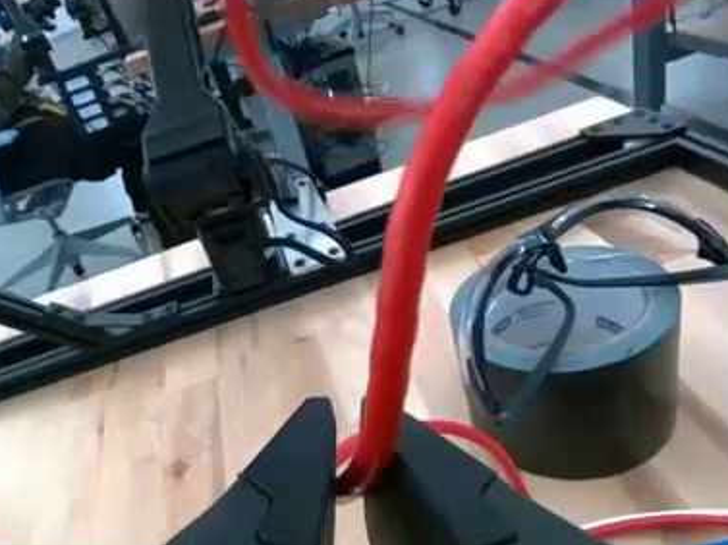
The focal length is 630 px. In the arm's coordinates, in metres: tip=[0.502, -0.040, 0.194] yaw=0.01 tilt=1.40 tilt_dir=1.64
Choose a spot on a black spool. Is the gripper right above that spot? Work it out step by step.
Black spool: pixel (591, 426)
Spot straight below the gripper: below the image
Gap right in the image ≈ 0.085 m
Gap up in the image ≈ 0.136 m
Image right, in the arm's axes = (cos(yaw), sin(yaw)) = (cos(0.01), sin(0.01)) = (1.000, 0.010)
Image up, in the arm's axes = (-sin(yaw), cos(yaw)) = (-0.010, 1.000)
Move = gap right × image right + gap up × image up = 0.085 × (1.000, 0.010) + 0.136 × (-0.010, 1.000) = (0.084, 0.137) m
Goal = tip + move = (0.502, -0.040) + (0.084, 0.137) = (0.586, 0.097) m
Distance to move = √(0.084² + 0.137²) = 0.161 m
Lined up (within 0.02 m)? 0.161 ≥ 0.02, so no
